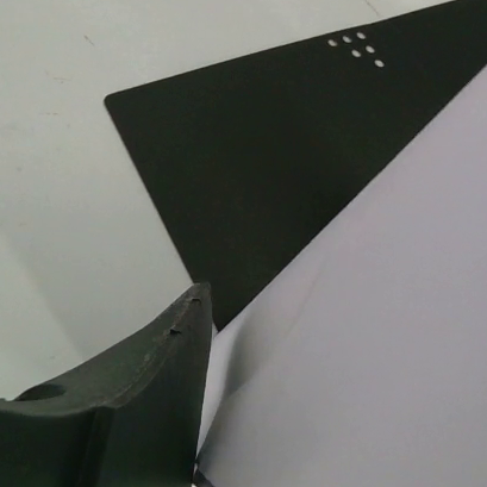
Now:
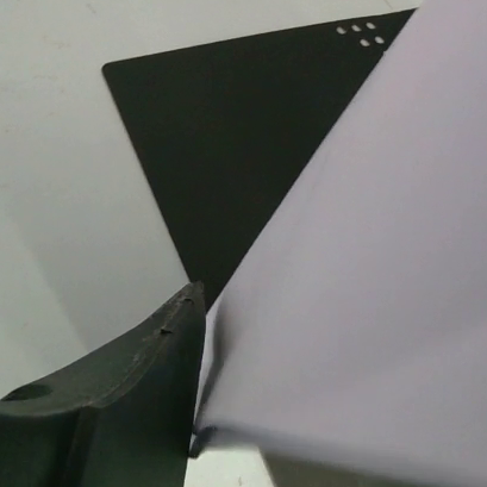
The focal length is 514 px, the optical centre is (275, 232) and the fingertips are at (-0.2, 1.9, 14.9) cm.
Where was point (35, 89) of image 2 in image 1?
[41, 127]
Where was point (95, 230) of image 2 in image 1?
[110, 260]
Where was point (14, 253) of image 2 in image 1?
[35, 287]
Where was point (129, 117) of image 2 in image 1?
[134, 148]
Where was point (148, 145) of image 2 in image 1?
[155, 174]
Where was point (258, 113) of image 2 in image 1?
[259, 134]
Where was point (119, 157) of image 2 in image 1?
[129, 189]
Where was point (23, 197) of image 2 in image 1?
[39, 233]
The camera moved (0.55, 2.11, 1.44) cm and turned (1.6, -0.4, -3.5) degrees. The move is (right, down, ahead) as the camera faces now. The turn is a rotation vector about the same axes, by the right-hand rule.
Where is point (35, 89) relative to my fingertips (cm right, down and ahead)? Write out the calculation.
Match in image 1: (41, 127)
Lens distortion: small
With the camera's turn undone = (41, 127) rotated by (-1.6, 0.4, 3.5) degrees = (53, 128)
Shift in y = 128 - 89 = 39 px
Pixels from centre = 128 - 232 = -104 px
Depth = (focal length · move down - pixels from centre · move ahead) / shift = (514 · 2.11 - (-104) · 1.44) / 39 = (1084.54 - (-149.76)) / 39 = 1234.3 / 39 = 31.6 cm
Right of the camera = (x - centre x) · depth / focal length = (35 - 275) · 31.6 / 514 = -14.8 cm
Down from the camera = (y - centre y) · depth / focal length = (89 - 232) · 31.6 / 514 = -8.8 cm
Offset = (right, down, depth) - fingertips = (-14.8, -8.8, 31.6) - (-0.2, 1.9, 14.9) = (-14.6, -10.7, 16.7) cm
Between the fingers? no
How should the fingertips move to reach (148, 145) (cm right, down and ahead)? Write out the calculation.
Match in image 1: (155, 174)
Lens distortion: small
With the camera's turn undone = (155, 174) rotated by (-1.6, 0.4, 3.5) degrees = (162, 181)
Shift in y = 181 - 145 = 36 px
Pixels from centre = 181 - 232 = -51 px
Depth = (focal length · move down - pixels from centre · move ahead) / shift = (514 · 2.11 - (-51) · 1.44) / 36 = (1084.54 - (-73.44)) / 36 = 1157.98 / 36 = 32.2 cm
Right of the camera = (x - centre x) · depth / focal length = (148 - 275) · 32.2 / 514 = -8.0 cm
Down from the camera = (y - centre y) · depth / focal length = (145 - 232) · 32.2 / 514 = -5.5 cm
Offset = (right, down, depth) - fingertips = (-8.0, -5.5, 32.2) - (-0.2, 1.9, 14.9) = (-7.8, -7.4, 17.3) cm
Between the fingers? no
